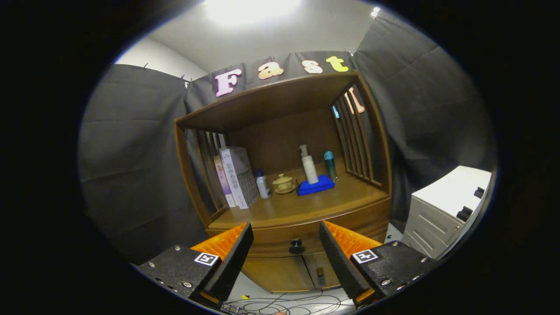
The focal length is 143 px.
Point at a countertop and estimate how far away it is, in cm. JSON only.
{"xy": [301, 203], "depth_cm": 42.6}
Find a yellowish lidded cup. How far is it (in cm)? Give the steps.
Pixel: (283, 184)
Endpoints: (273, 185), (295, 181)
Size in the image = sqrt((295 - 273)**2 + (185 - 181)**2) = 22 px
Actual size ~ 8.8 cm
Depth = focal length * actual size / size in the image = 143 * 8.8 / 22 = 57.2 cm
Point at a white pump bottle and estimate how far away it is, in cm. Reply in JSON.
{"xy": [309, 164], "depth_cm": 56.2}
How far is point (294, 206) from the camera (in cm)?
42.3
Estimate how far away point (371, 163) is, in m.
0.376
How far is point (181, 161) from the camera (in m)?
0.328
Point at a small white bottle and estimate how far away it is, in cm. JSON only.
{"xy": [263, 184], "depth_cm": 53.8}
